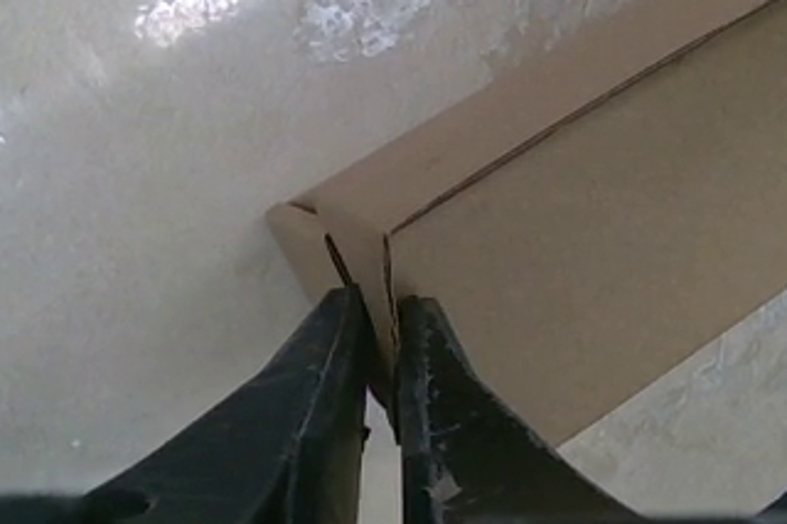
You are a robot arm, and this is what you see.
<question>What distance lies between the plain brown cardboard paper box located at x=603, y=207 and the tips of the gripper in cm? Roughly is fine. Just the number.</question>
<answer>4</answer>
